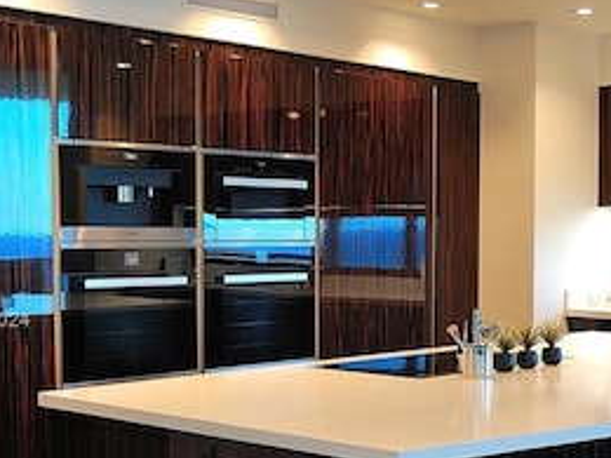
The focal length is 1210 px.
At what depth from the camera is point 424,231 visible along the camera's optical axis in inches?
287

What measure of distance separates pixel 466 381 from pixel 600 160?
4247 mm

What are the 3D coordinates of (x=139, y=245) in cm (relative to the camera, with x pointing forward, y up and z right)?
(591, -8, -77)

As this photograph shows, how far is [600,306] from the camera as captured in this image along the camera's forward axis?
7662mm

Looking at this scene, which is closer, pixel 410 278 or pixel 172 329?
pixel 172 329

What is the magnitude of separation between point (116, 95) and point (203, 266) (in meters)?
0.93

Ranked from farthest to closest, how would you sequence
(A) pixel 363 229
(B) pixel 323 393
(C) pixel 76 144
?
(A) pixel 363 229
(C) pixel 76 144
(B) pixel 323 393

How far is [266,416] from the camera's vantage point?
316 centimetres

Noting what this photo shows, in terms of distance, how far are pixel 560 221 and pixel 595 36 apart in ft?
4.10

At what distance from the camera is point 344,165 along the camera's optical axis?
22.3 feet

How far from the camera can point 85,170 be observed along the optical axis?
18.8 ft

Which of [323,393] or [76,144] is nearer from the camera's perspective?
[323,393]

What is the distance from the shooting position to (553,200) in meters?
7.45

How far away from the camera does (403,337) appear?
721cm

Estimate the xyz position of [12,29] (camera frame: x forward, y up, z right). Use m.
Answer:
(5.56, 0.85, -1.24)

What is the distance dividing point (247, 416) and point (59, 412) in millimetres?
808

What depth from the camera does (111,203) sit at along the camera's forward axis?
5.80 metres

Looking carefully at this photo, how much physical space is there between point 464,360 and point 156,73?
2.56 metres

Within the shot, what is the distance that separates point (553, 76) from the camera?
748 centimetres

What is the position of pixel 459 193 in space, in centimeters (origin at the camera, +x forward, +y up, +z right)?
(751, 22, 95)

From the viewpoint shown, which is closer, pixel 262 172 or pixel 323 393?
pixel 323 393

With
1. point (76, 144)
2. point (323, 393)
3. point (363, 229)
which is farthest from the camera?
point (363, 229)

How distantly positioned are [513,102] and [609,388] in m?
4.06
